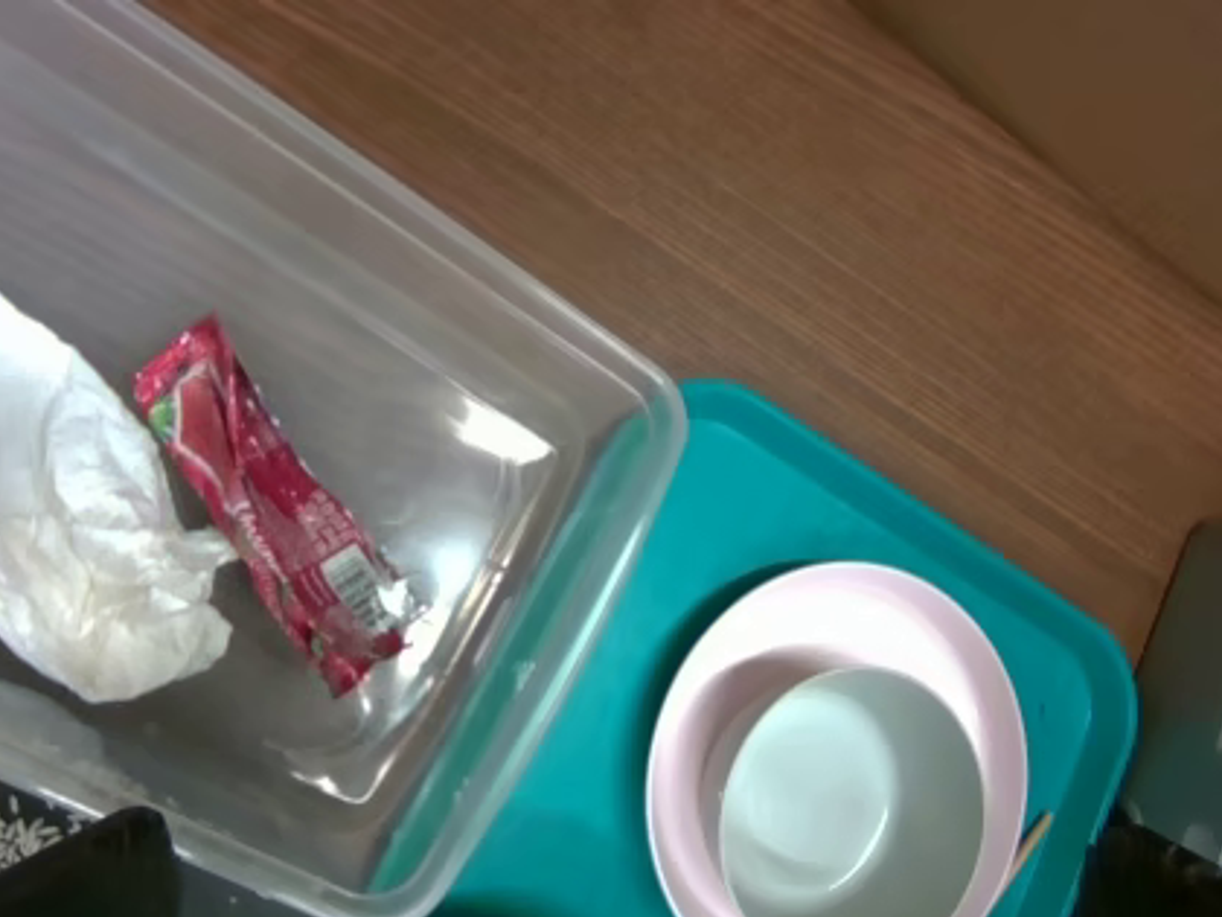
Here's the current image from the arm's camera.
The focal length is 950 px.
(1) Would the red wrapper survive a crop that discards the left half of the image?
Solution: no
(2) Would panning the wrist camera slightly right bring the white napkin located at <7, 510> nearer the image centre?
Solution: no
